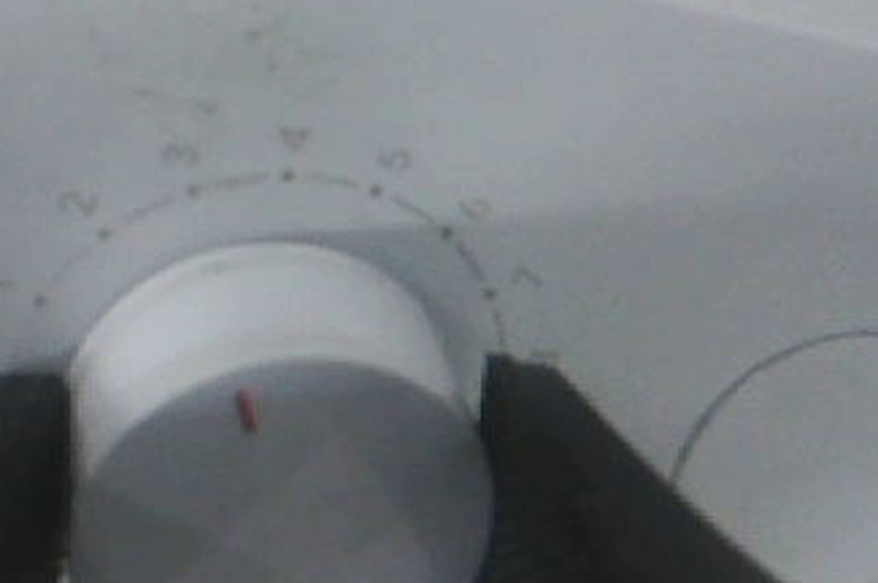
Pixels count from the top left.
**Suppose a hand presses on the camera-view left side of the round button at (830, 470) and shoves it sideways; will the round button at (830, 470) go away from the gripper or toward the gripper?**
away from the gripper

**If an object sitting exactly at the photo's centre swapped places with the white timer knob, which way would the white timer knob move, left or right?**
right

**Moving the white timer knob only sideways to close the gap with the round button at (830, 470), does it go left or right?**
right

